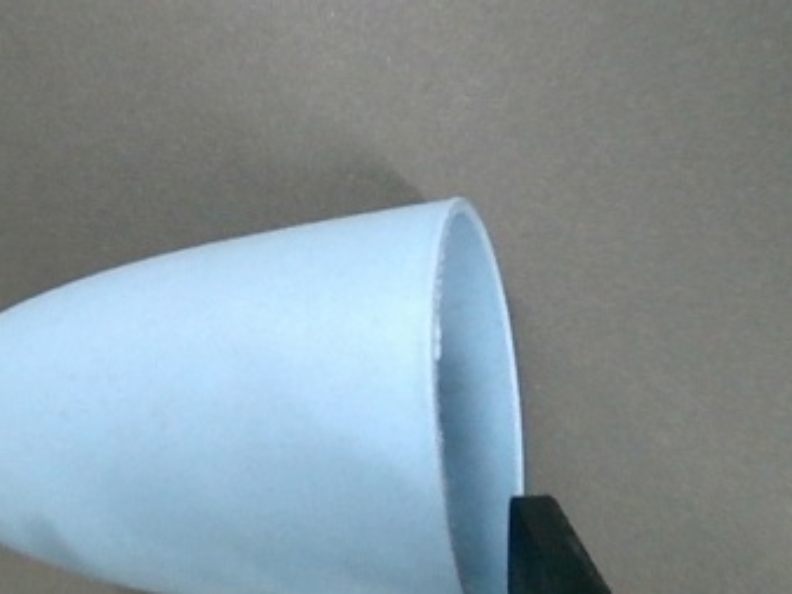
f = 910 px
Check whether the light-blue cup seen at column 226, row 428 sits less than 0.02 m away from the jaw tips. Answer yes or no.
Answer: no
